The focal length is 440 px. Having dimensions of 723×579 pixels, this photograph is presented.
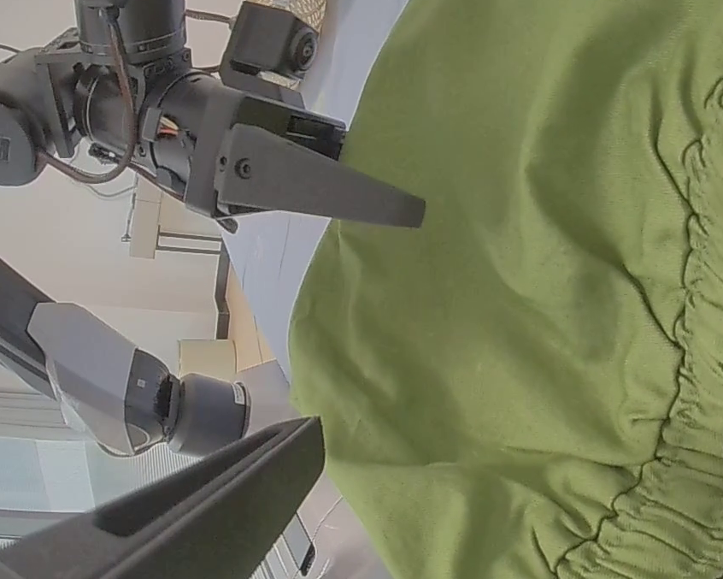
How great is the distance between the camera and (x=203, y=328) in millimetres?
3855

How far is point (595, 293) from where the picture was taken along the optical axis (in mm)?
121

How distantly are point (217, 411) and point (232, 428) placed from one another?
0.022 m

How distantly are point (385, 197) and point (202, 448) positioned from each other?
1.298 feet

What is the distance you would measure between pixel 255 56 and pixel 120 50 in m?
0.071

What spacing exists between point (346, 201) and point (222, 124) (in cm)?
6.0

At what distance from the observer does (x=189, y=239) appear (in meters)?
3.568

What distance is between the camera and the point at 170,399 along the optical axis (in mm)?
454

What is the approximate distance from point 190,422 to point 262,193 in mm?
361

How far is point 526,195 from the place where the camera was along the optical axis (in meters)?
0.134

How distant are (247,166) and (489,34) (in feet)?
0.335

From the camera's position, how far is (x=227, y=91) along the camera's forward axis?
0.556 ft

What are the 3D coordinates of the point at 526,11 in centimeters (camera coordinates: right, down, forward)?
(5.2, -9.5, 12.5)

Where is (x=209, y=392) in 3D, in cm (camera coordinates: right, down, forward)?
(-15.9, 10.6, 47.2)

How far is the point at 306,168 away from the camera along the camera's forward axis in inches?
6.15

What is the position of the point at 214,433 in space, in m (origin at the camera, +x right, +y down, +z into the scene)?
(-0.153, 0.144, 0.459)

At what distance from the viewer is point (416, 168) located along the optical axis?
173 mm

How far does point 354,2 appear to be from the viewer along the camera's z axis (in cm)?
40.1
